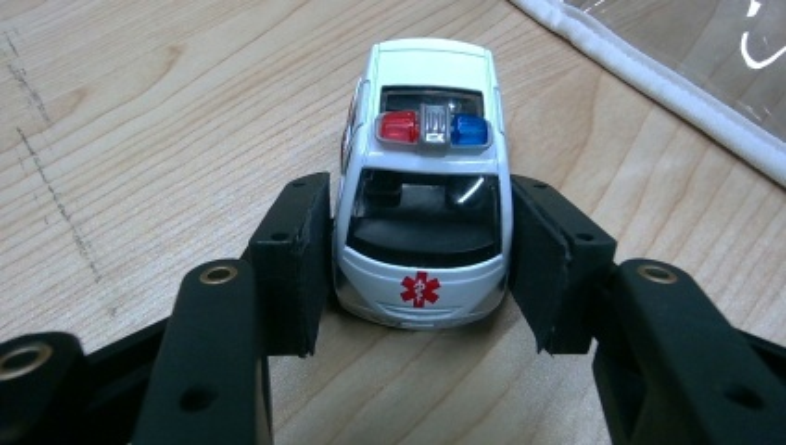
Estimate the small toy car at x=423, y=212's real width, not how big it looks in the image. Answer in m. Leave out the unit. 0.035
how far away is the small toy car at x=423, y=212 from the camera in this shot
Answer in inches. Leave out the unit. 3.5
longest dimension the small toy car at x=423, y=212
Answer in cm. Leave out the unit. 6.8
